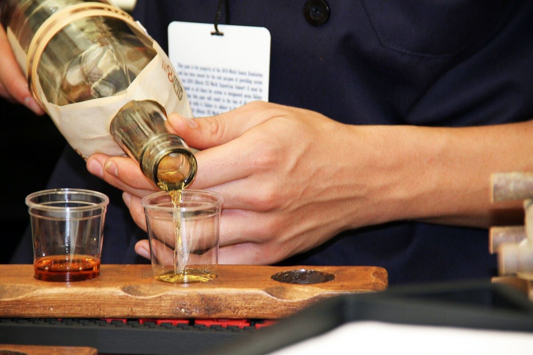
Input: does the spot at pixel x=375, y=91 sit further than 80 cm away from the lens
(yes/no)
Output: no
Input: Find the depth of the clear plastic shot glass at x=184, y=234. (in cm) No need to be exact.
Output: 49
Input: How far apart are the spot at pixel x=375, y=91 and the clear plastic shot glass at x=184, y=234 in real space, point to point, in cm? No need to be exact.
Output: 20
Input: Based on this photo, what's the distance between the spot at pixel x=188, y=166 and the glass bottle at x=154, y=144, in cm? No need to be exact.
Output: 3
Input: Does the glass bottle at x=154, y=144 sit beyond the 100 cm mark from the camera? (yes/no)
Output: no
